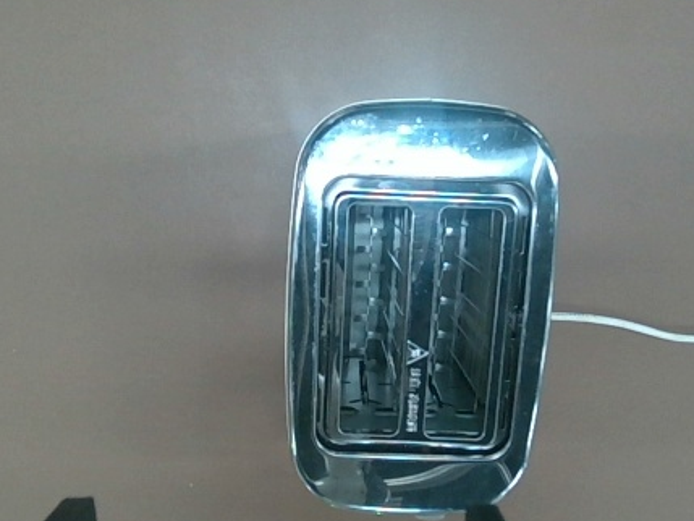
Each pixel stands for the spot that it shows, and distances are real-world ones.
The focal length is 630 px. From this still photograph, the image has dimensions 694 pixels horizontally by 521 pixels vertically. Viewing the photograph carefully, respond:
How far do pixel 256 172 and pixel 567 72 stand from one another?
271 millimetres

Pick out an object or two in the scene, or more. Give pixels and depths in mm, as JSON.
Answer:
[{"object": "toaster", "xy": [424, 303], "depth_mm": 366}]

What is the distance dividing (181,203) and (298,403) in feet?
0.784

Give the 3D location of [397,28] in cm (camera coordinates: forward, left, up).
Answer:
(52.0, -4.1, 18.9)

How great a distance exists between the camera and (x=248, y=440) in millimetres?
567

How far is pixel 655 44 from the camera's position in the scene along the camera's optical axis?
525 mm

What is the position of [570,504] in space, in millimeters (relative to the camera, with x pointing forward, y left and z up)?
(580, -209, -228)

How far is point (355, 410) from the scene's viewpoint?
38.8 centimetres

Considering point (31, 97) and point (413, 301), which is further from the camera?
point (31, 97)

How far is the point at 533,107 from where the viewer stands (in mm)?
531

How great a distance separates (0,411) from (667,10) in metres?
0.674

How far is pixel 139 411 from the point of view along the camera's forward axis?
1.845ft

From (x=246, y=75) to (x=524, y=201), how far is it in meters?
0.276

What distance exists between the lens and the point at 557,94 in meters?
0.529

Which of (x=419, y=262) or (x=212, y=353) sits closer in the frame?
(x=419, y=262)

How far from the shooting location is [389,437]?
37.8cm

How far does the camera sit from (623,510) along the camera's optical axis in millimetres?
581
